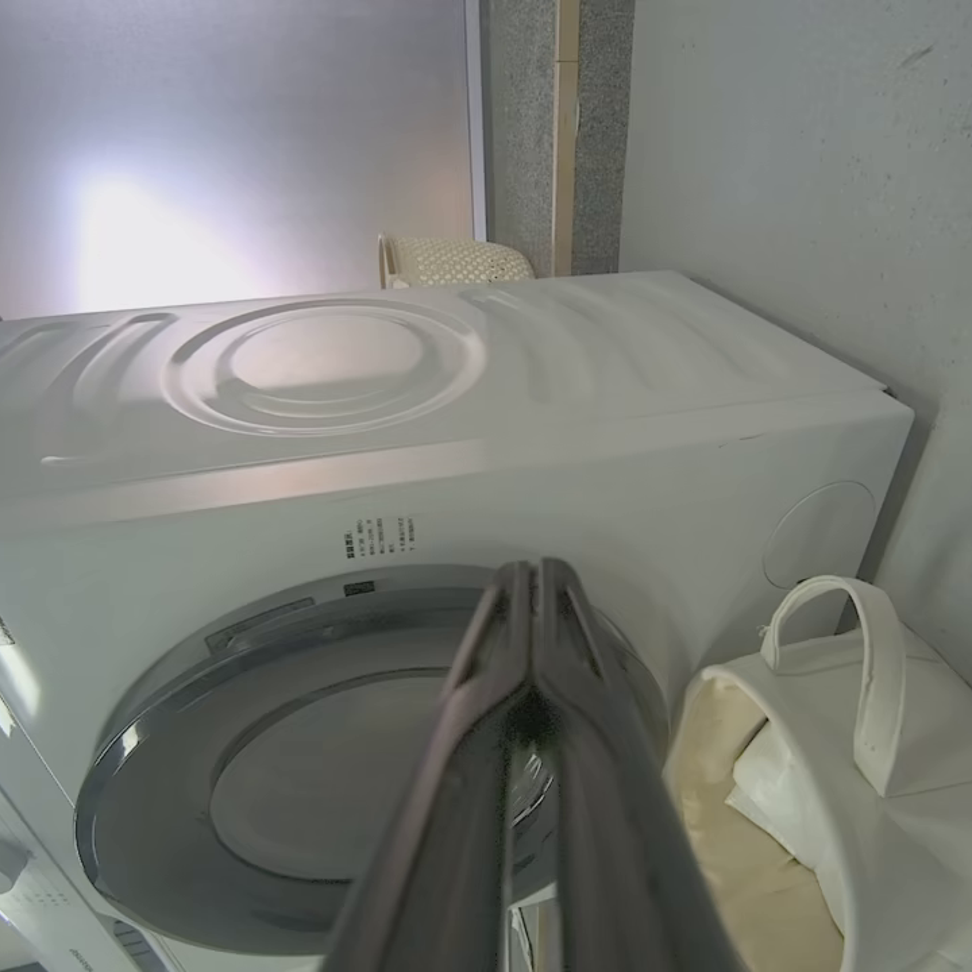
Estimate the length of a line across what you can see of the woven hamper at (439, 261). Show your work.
Physical span ≈ 22.2 cm
Edges: (378, 261), (529, 261)
Span in pixels = 529 - 378 = 151 px
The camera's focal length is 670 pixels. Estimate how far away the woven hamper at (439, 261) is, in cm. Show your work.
Depth = focal length * physical span / span in pixels = 670 * 22.2 / 151 = 98.5 cm
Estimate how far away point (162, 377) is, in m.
0.51
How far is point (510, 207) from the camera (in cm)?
107.0
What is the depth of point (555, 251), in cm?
95.3
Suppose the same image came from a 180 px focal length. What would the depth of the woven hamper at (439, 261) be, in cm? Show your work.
Depth = focal length * physical span / span in pixels = 180 * 22.2 / 151 = 26.5 cm
